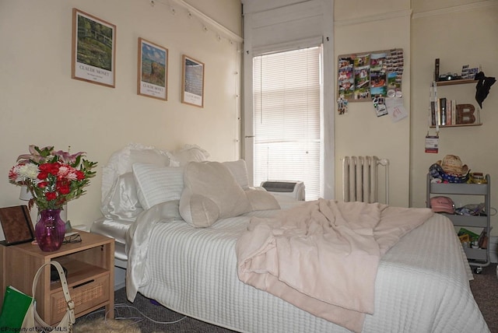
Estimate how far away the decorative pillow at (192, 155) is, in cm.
283.6
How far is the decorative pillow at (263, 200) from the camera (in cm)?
249.4
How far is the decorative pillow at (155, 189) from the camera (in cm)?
209.6
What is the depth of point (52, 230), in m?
1.587
